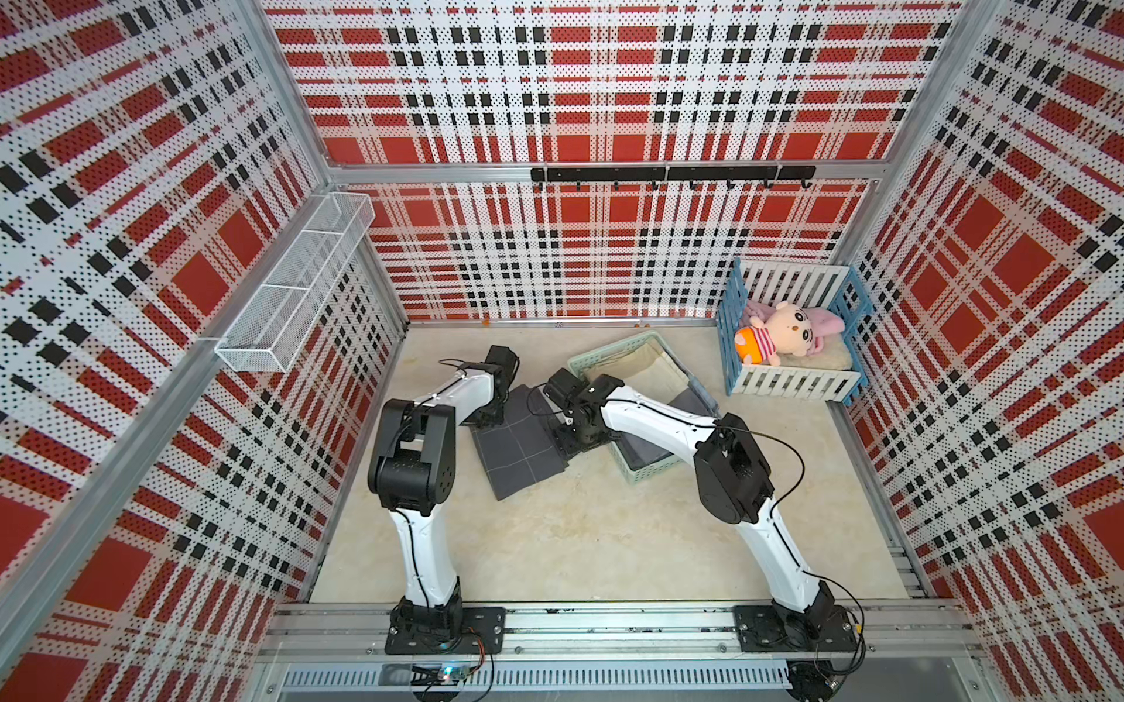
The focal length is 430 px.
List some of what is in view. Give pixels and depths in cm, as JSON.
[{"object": "cream fluffy crib mattress", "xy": [834, 353], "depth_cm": 104.9}, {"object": "blue white toy crib", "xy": [840, 286], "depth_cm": 111.3}, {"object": "pink plush doll", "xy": [773, 331], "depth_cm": 98.7}]
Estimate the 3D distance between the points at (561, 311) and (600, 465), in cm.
51.8
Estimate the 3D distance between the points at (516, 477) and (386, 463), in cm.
41.0
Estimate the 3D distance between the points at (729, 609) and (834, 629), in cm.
17.5
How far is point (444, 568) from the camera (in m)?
0.641
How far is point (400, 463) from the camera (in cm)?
54.3
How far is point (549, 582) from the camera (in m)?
0.811
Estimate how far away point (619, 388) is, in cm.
69.5
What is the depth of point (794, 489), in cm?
57.0
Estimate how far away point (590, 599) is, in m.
0.787
